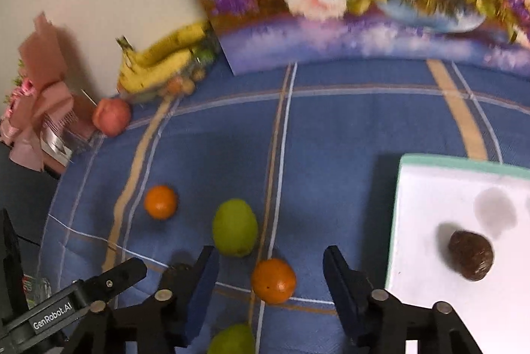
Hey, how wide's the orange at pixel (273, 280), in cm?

Around 3.5 cm across.

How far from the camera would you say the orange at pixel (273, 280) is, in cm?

Roughly 16.2 cm.

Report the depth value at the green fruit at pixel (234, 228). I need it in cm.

18.4 cm.

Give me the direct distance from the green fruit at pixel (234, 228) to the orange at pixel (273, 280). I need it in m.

Around 0.052 m.

